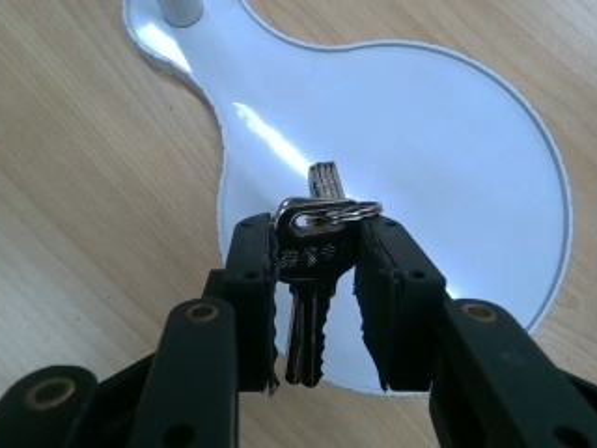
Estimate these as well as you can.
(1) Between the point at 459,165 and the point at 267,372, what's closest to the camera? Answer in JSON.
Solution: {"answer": "point at 267,372"}
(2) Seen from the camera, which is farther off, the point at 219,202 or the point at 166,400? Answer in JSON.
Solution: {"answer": "point at 219,202"}
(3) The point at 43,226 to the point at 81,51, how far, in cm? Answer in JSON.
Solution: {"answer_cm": 9.3}
